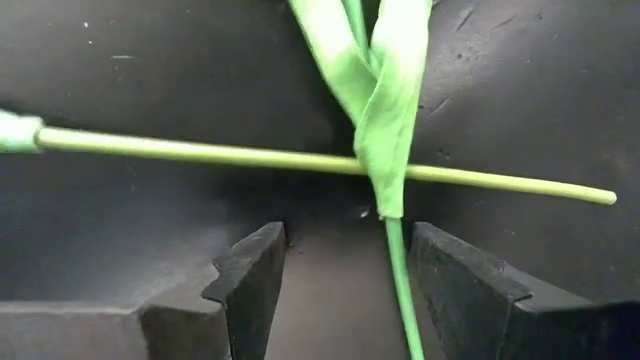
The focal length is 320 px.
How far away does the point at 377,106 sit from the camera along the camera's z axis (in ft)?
0.29

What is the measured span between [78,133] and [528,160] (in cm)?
14.4

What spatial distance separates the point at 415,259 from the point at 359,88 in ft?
0.18

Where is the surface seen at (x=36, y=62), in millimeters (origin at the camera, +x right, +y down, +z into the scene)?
(-86, -36, 97)

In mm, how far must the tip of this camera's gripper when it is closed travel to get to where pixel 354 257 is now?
7

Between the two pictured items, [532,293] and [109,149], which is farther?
[109,149]

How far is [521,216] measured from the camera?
0.11 meters

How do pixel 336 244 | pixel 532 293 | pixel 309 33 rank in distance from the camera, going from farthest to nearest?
pixel 336 244 → pixel 309 33 → pixel 532 293

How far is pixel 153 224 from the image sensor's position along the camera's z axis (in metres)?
0.11

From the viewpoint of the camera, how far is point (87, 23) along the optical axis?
0.10 m

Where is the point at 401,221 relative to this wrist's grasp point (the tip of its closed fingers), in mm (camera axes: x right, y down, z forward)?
(17, -6, 0)

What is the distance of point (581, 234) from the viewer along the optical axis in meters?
0.11

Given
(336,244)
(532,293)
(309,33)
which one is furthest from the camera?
(336,244)

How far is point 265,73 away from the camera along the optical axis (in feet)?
0.32

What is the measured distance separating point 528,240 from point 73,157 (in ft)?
0.51

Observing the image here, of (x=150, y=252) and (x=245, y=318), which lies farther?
(x=150, y=252)

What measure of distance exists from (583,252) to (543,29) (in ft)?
0.26

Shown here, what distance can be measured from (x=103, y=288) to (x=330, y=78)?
0.10 metres

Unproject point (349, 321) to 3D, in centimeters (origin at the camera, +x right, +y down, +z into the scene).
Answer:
(1.0, 5.0, 11.7)

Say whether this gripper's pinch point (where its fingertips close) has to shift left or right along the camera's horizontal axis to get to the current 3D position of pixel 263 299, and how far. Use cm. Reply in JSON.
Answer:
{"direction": "left", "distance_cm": 2.5}

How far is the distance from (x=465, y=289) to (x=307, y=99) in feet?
0.22

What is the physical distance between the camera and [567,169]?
10.8 centimetres

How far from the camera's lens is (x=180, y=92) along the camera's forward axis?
99 mm

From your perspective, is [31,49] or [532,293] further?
[31,49]

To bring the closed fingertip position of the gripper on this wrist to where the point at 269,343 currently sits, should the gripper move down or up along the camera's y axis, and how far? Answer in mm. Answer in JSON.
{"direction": "down", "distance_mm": 40}

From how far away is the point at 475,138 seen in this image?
10.5cm

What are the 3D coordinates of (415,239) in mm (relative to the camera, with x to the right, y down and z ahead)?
(29, 18, 100)
